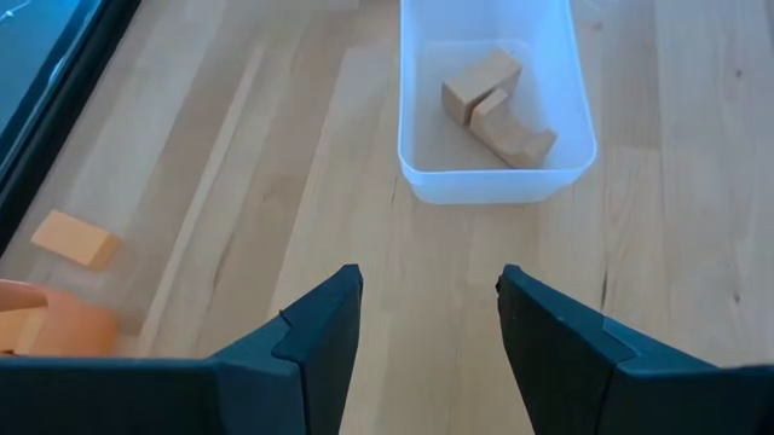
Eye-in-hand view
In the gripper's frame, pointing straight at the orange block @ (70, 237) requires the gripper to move down.
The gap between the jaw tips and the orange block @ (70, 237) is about 33.5 cm.
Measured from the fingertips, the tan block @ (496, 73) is 26.3 cm away.
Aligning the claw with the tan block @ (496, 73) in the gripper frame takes 7.5 cm right and 6.1 cm up.
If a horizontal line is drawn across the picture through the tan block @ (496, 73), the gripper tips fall below it.
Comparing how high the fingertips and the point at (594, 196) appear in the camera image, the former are lower.
